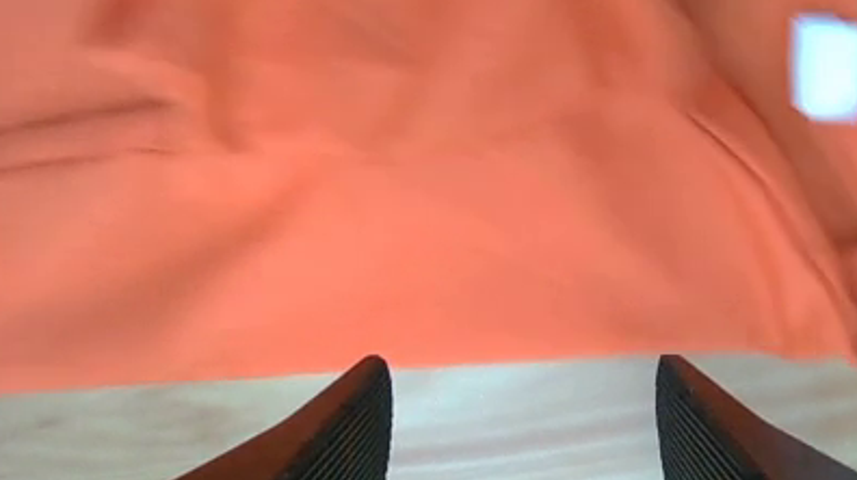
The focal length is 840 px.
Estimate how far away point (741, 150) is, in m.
0.238
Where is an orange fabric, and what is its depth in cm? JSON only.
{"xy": [271, 55], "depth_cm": 27.0}
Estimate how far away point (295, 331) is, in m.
0.321
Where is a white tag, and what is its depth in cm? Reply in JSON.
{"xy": [834, 52], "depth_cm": 23.9}
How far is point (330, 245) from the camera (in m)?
0.303
